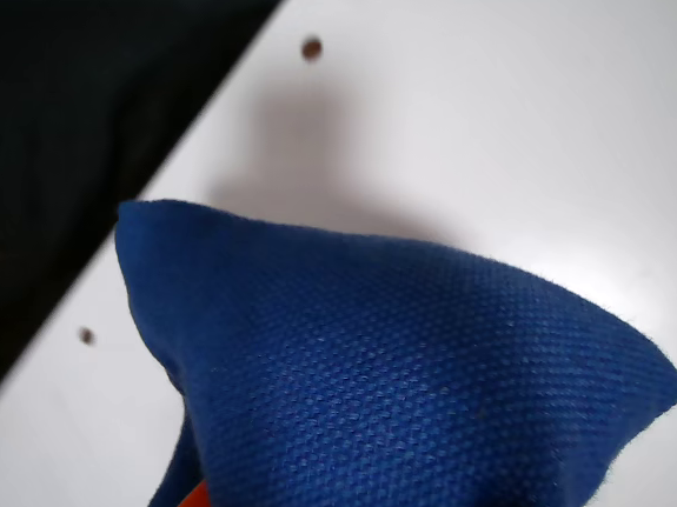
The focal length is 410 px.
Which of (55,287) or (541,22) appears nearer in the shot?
(541,22)

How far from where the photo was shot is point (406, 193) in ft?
0.592

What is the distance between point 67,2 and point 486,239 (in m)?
0.241

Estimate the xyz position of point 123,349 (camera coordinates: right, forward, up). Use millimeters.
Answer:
(-114, 213, -51)

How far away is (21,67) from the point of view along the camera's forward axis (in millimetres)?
215

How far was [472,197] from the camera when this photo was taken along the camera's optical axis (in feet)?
0.580

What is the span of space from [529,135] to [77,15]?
0.230 meters

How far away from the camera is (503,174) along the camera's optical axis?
0.571 ft

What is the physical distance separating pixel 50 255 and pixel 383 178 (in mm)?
190

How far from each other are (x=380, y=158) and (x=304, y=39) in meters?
0.061

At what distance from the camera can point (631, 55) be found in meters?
0.161

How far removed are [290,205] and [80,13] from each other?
15.2 centimetres

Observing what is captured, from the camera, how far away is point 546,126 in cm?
16.9

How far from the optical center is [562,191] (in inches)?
6.76

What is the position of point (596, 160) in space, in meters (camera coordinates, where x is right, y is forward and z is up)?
(0.103, 0.168, 0.037)

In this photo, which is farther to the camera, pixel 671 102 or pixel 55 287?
pixel 55 287

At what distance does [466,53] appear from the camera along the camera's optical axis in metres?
0.168

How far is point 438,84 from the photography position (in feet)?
0.563

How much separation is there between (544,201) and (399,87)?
0.251 ft

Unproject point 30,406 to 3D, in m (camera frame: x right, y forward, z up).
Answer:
(-0.179, 0.229, -0.089)
